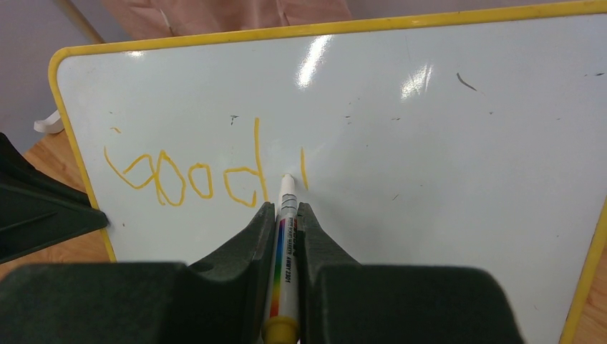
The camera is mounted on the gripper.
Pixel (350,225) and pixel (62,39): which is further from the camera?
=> Pixel (62,39)
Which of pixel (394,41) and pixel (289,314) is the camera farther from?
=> Pixel (394,41)
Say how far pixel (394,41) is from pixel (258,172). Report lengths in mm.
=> 111 mm
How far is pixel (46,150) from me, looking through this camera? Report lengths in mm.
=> 537 mm
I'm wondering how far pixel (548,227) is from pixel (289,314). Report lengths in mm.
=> 168 mm
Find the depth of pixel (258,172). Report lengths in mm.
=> 201 mm
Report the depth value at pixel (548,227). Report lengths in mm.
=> 170 mm
